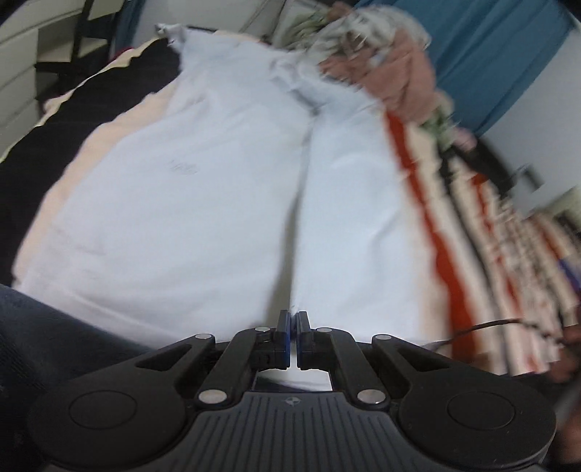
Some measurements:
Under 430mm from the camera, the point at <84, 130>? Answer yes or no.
yes
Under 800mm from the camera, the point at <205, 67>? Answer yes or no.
yes
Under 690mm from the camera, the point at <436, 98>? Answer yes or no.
no
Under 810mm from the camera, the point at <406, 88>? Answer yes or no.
no
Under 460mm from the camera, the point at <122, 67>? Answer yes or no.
yes
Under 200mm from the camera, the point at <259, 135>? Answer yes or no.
no
